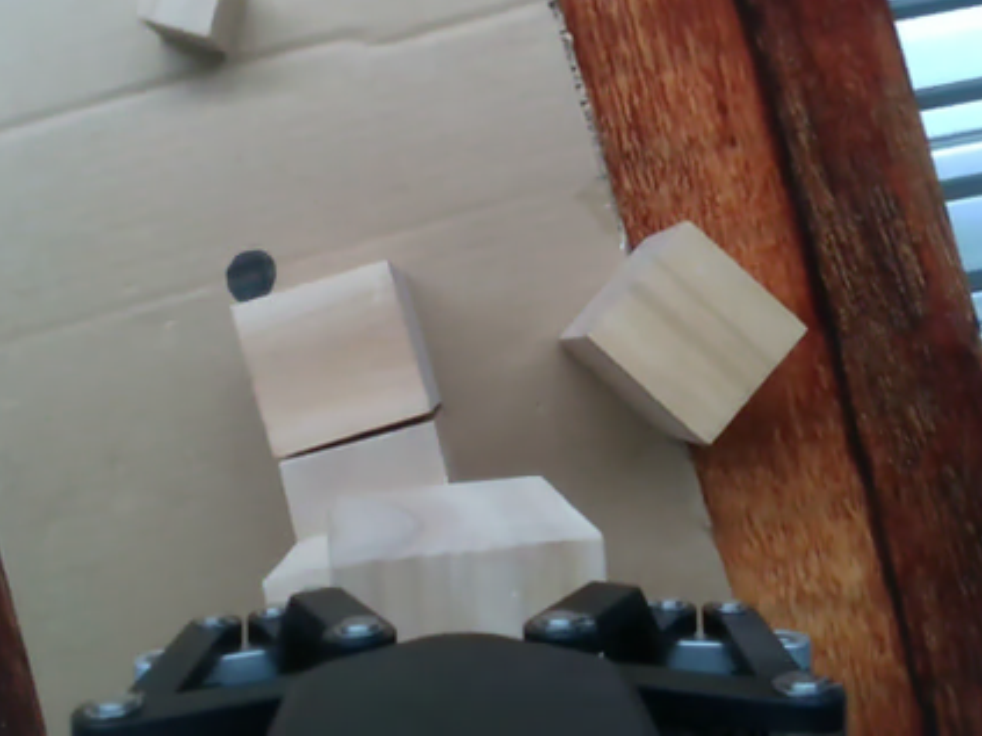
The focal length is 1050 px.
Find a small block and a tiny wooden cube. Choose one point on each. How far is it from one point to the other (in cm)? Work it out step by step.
Small block: pixel (328, 333), depth ≈ 38.1 cm
Tiny wooden cube: pixel (189, 5), depth ≈ 41.4 cm
Gap across the image ≈ 14.1 cm
Depth gap = 41.4 - 38.1 = 3.3 cm
Straight-line distance = √(gap across the image² + depth gap²) = √(14.1² + 3.3²) = 14.5 cm
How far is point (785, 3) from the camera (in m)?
0.45
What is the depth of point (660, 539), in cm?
43.9
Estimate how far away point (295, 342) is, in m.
0.38
